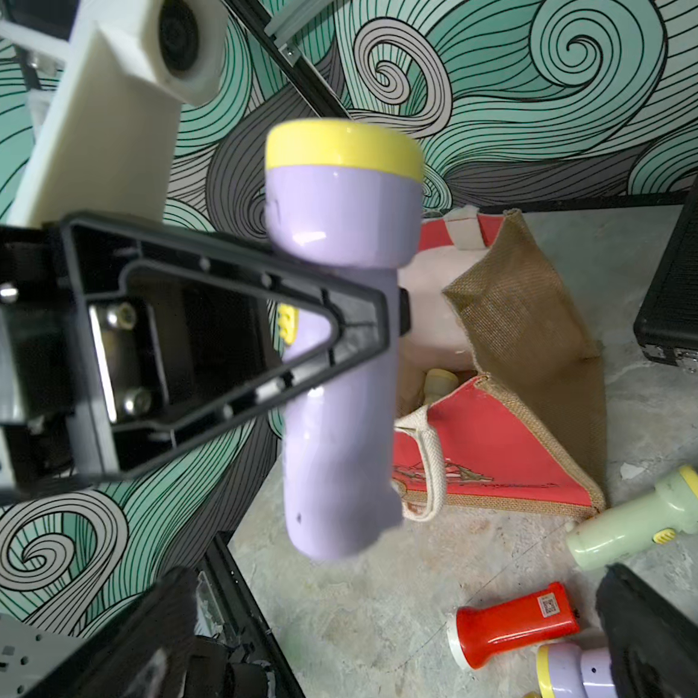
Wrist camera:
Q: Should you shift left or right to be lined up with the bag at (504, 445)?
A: To center on the bag, the arm must translate right.
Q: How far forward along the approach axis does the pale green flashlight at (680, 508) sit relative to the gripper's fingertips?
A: The gripper's remaining advance to be level with the pale green flashlight is 17.7 centimeters.
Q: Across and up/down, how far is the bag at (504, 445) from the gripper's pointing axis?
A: In the gripper's own frame, pointing the fingers straight at the bag at (504, 445) calls for a shift of 9.1 centimeters right and 11.7 centimeters down.
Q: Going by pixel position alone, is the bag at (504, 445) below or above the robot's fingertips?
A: The bag at (504, 445) appears above the robot's fingertips in the image.
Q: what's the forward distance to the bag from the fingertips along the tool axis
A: Projected onto the approach axis, the distance from the fingertips to the bag comes to 20.1 centimeters.
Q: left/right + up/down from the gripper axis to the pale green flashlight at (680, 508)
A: To center the pale green flashlight at (680, 508) on the tool axis, the gripper moves 22.9 centimeters right and 15.5 centimeters down.
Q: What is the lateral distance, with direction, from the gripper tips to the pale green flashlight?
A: The horizontal offset in the image from the tool tip to the pale green flashlight is 22.9 centimeters right.
